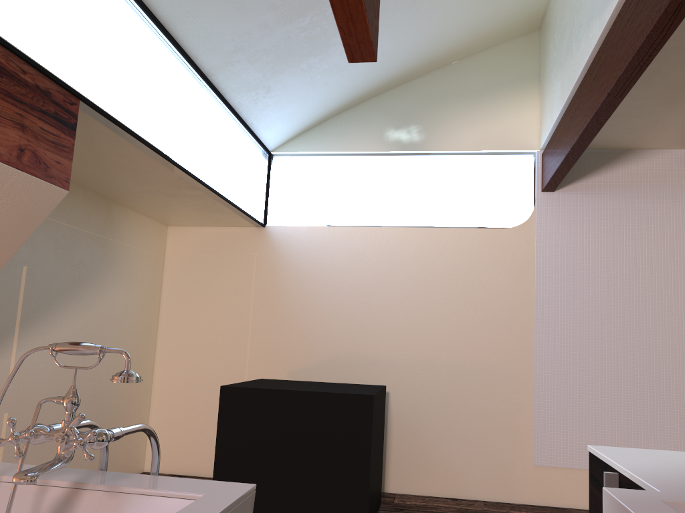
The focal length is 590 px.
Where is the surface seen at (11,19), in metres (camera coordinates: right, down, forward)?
(-1.09, -0.86, 1.95)

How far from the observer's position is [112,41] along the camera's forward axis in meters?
2.54

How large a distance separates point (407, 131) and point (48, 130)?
2.99 m

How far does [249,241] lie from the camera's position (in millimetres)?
4613

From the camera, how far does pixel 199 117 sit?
11.3 feet

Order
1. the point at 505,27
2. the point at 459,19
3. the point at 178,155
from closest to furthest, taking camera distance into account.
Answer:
the point at 178,155, the point at 459,19, the point at 505,27

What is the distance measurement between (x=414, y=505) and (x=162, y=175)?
2.63 m

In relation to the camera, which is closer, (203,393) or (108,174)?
(108,174)

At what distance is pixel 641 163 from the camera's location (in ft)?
13.9

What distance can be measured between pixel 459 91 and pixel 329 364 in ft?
7.58

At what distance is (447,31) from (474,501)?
10.8ft

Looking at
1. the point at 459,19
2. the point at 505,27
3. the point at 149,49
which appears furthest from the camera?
the point at 505,27

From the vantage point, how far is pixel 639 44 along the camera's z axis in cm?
225

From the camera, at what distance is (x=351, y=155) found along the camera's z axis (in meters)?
4.62

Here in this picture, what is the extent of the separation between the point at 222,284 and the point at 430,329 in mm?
1630

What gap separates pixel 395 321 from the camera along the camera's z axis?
4.35m

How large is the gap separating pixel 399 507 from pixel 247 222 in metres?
2.28

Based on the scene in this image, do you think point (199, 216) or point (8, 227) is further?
point (199, 216)

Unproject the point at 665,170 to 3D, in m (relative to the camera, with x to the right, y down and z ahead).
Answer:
(2.29, -0.78, 4.21)

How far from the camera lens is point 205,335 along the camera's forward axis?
4.57 meters

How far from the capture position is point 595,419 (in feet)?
13.3

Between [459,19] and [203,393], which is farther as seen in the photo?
[203,393]

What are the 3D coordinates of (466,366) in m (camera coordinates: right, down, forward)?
(0.89, 0.62, 4.24)
